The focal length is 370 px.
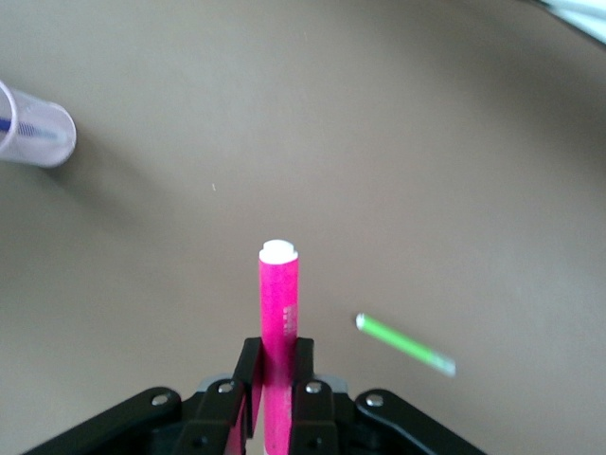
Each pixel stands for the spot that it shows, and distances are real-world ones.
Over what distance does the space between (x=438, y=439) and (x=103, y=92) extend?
531mm

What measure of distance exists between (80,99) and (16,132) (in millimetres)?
109

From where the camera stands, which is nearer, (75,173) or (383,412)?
(383,412)

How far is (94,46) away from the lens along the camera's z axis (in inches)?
18.46

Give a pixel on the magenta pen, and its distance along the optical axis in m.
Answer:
[278,312], 0.136 m

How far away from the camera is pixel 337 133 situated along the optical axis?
45.2 centimetres

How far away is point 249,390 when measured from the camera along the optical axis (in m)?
0.126

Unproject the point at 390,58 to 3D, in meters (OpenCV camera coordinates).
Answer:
(0.104, -0.208, 0.445)

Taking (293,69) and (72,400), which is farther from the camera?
(72,400)

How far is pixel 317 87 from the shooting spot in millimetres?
452

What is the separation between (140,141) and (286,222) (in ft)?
0.706

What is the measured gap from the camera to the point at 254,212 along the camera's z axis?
1.519ft

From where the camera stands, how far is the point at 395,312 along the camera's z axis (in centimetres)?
45.6

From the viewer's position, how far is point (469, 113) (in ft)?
1.448

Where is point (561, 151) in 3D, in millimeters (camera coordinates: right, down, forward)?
(307, -93, 436)

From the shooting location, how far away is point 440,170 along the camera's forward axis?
1.464 ft

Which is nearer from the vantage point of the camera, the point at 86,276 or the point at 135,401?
the point at 135,401

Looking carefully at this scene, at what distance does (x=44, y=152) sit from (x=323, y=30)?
1.215ft
